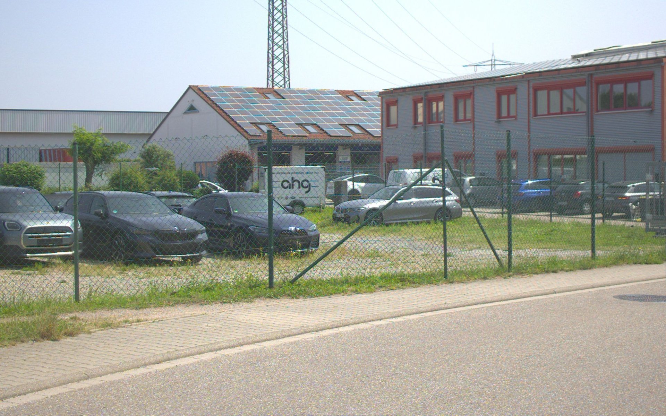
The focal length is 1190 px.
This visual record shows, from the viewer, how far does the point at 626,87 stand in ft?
180

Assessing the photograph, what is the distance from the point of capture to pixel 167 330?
1115cm

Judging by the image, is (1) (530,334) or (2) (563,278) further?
(2) (563,278)

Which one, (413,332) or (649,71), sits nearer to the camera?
(413,332)

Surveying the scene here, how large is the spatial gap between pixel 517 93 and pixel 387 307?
49.4 m

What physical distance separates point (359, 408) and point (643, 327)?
5.29 metres

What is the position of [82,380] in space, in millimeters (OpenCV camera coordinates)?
(-1788, 1263, 8552)

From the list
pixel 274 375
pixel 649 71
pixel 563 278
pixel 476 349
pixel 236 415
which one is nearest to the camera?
pixel 236 415

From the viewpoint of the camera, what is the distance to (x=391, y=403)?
8132 millimetres

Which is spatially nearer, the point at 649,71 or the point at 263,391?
the point at 263,391

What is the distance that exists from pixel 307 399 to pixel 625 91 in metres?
49.1

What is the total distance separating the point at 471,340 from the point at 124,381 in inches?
147

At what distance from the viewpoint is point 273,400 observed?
8.10 meters

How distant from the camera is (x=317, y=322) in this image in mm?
11944

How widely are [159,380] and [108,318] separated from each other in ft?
11.1

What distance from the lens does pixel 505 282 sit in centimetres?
1631

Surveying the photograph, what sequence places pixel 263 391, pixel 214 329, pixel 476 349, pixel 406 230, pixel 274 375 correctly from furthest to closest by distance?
pixel 406 230, pixel 214 329, pixel 476 349, pixel 274 375, pixel 263 391

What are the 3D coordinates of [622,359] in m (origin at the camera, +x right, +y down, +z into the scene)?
(2.51, 1.33, 10.21)

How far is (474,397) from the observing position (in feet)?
27.5

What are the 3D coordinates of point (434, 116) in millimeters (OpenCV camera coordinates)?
(5912, -4922, 67446)

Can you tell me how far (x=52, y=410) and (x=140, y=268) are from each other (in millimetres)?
16319

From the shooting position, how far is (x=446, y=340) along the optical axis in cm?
1114

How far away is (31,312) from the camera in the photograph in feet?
41.2
